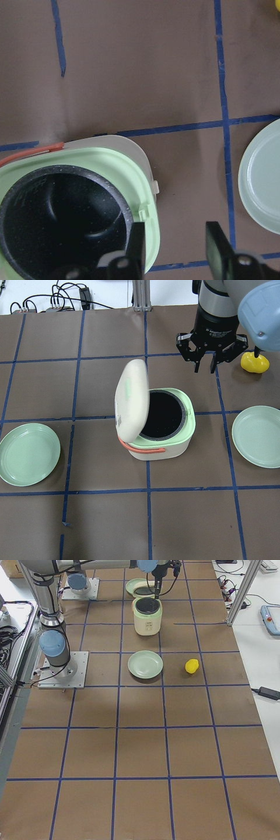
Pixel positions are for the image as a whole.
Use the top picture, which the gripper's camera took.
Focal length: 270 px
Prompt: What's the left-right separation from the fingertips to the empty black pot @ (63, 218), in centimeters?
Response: 14.2 to the left

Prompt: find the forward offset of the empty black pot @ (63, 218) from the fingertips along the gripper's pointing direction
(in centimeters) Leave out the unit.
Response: 21.5

